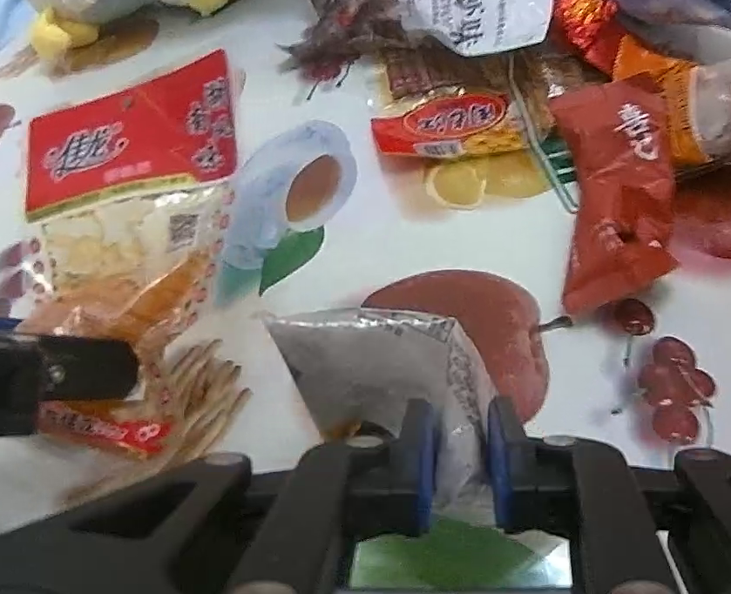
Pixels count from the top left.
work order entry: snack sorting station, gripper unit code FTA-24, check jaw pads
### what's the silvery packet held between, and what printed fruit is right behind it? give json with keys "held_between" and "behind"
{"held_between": "the gripper's jaws", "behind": "a printed red apple"}

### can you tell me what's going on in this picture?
a black gripper is holding a silvery packet over a fruit-print surface with various snack packets scattered around.

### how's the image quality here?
a bit soft and grainy

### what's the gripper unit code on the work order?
the gripper unit code is FTA-24.

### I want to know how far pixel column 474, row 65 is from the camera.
Around 36.8 centimetres.

